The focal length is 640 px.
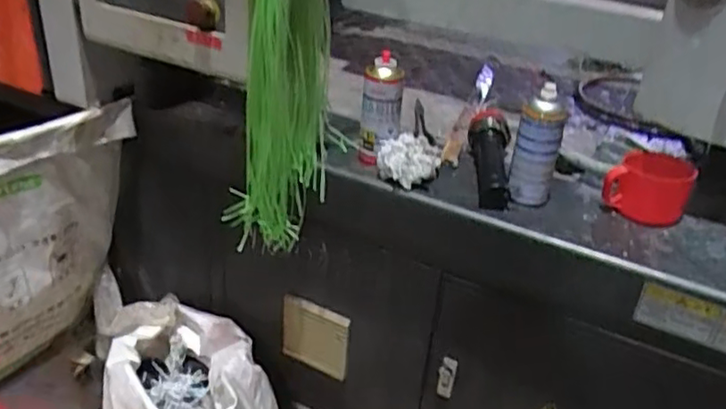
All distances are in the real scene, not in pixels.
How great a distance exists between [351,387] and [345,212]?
442 mm

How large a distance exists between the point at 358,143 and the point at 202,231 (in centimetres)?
45.9

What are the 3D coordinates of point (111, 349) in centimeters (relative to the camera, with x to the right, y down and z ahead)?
(-51.0, 29.4, 130.4)

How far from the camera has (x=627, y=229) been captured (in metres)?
0.907

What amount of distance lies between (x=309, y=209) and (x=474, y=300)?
314mm

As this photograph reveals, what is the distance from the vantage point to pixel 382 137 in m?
0.992

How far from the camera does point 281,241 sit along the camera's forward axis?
1104 mm

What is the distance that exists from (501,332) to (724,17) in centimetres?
55.7

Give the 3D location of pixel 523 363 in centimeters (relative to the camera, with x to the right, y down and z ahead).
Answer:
(26.8, 26.5, 107.0)

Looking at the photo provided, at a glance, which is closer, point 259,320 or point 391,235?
point 391,235

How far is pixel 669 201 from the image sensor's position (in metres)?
0.926

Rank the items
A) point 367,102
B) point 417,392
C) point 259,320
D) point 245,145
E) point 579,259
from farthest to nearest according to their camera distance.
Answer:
point 259,320
point 417,392
point 245,145
point 367,102
point 579,259

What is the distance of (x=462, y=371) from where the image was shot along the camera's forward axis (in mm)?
1142

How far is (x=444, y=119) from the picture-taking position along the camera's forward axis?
1.246m

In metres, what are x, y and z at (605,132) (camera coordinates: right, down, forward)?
(0.467, -0.139, 1.239)

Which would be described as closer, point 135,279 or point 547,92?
point 547,92

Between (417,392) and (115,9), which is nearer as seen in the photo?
(115,9)

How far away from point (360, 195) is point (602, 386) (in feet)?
1.608

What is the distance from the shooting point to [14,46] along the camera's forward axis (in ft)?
4.203

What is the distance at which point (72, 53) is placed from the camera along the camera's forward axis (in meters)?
1.225

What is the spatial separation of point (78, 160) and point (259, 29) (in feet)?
1.435

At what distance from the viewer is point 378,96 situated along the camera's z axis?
3.184ft

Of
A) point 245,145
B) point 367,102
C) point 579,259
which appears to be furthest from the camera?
point 245,145
